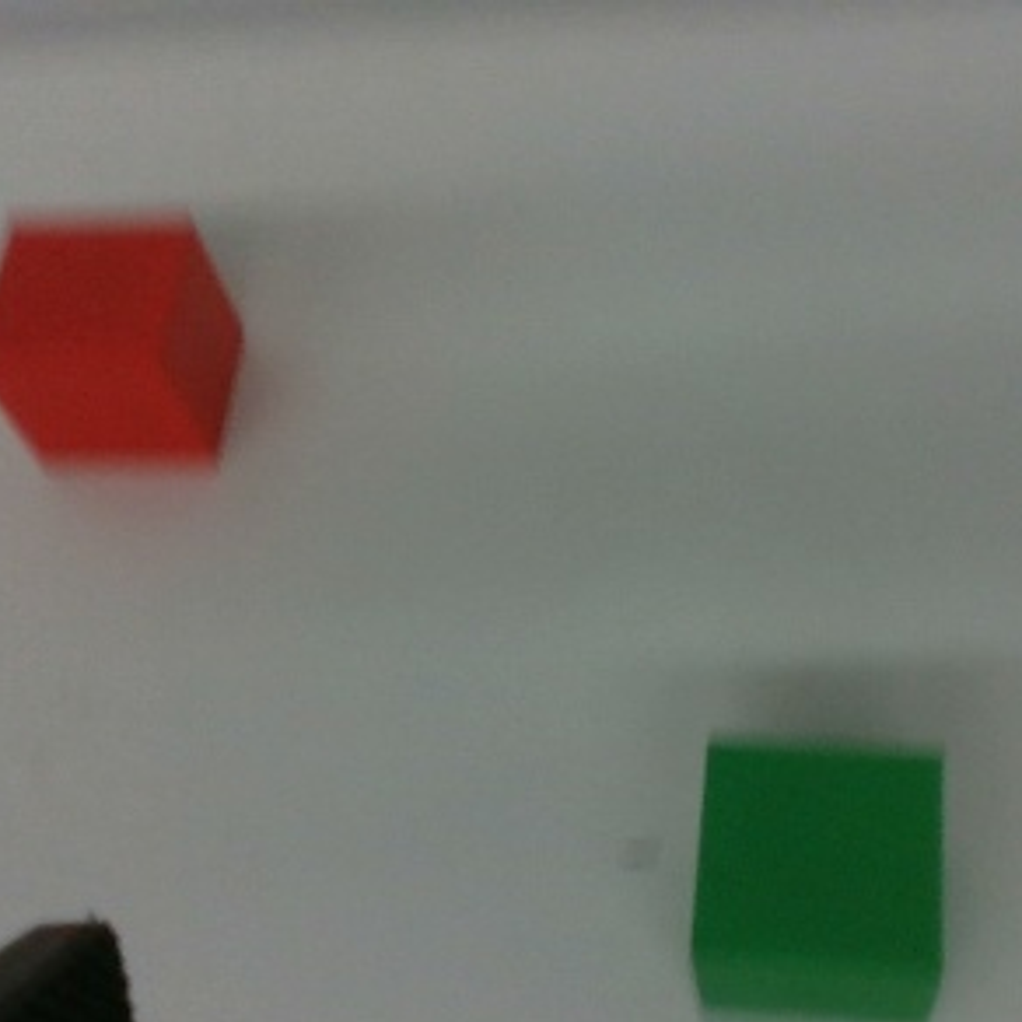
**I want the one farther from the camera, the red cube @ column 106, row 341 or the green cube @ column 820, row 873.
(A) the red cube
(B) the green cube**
(A) the red cube

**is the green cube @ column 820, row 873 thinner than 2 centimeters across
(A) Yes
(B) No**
(B) No

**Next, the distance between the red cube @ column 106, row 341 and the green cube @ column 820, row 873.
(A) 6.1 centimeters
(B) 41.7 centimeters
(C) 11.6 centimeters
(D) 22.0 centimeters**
(D) 22.0 centimeters

